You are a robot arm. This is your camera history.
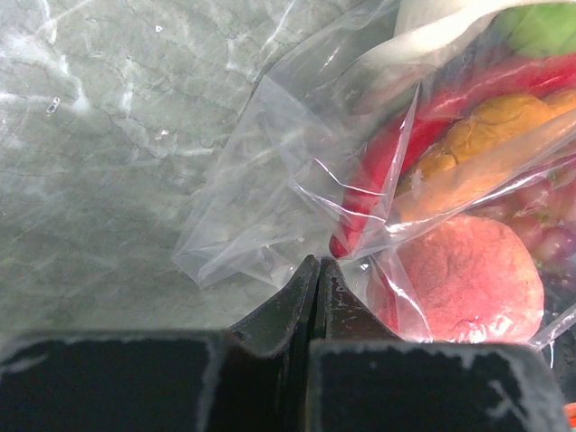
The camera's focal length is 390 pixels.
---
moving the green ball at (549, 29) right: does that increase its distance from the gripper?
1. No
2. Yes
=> 2
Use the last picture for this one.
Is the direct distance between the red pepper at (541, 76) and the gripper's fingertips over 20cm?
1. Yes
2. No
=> 2
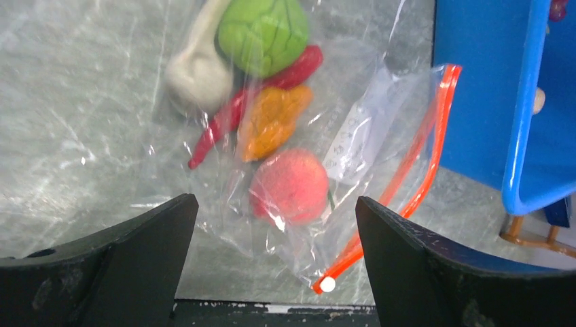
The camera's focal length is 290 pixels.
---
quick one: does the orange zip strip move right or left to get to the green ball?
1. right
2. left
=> 2
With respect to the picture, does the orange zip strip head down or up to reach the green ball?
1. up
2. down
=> 1
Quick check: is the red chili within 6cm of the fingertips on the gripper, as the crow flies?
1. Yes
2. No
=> 2
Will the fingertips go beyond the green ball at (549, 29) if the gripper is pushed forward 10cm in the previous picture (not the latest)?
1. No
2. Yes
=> 2
